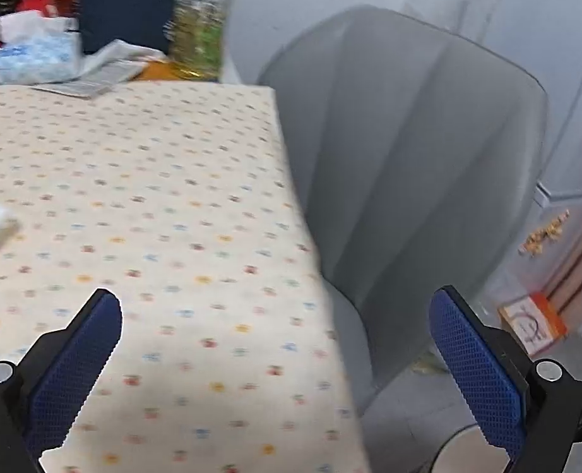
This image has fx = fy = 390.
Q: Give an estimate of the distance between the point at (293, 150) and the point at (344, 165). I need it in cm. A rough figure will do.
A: 9
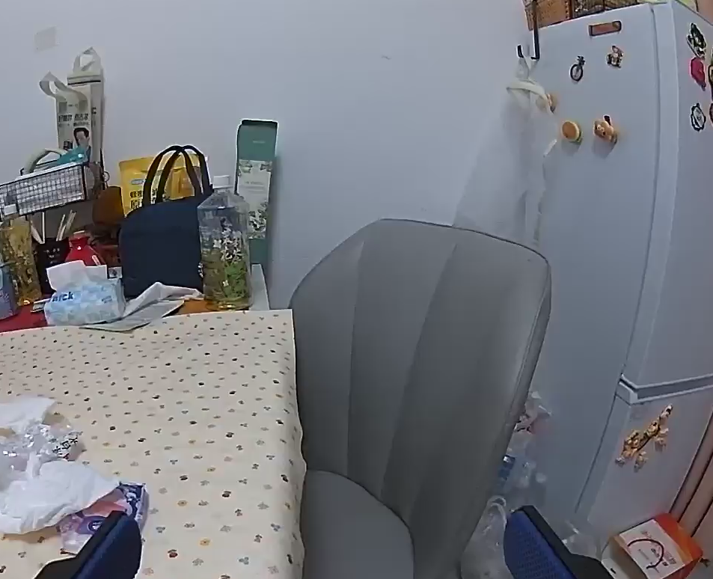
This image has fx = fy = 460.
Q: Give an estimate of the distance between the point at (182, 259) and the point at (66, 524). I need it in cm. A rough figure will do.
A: 61
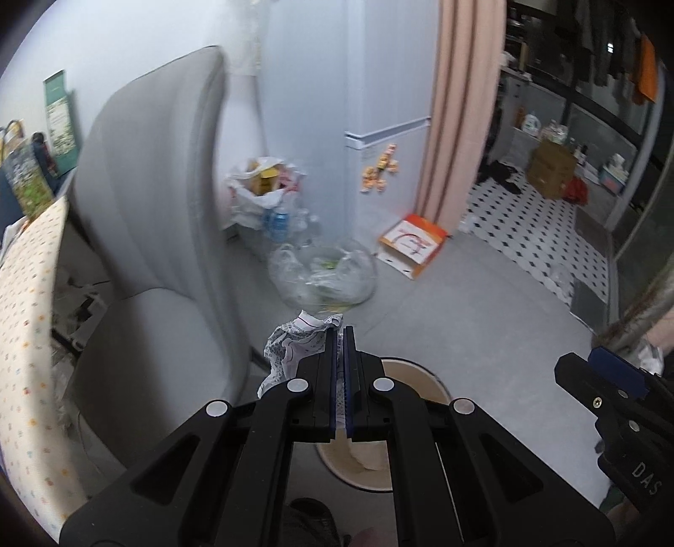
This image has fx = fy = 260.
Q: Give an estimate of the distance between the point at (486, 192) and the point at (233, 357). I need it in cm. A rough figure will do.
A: 185
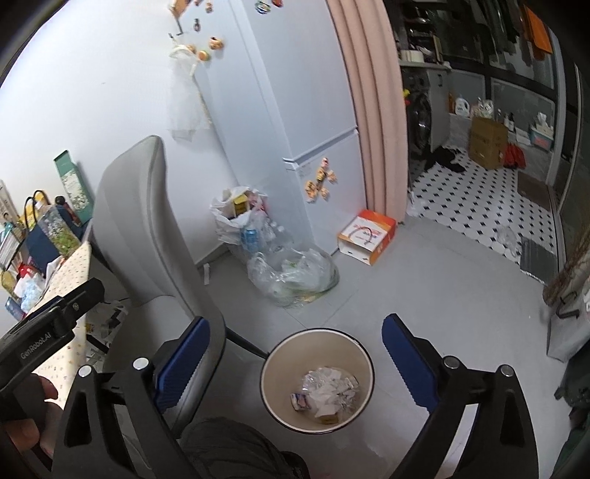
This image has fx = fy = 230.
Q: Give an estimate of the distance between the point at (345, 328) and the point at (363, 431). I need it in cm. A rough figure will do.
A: 44
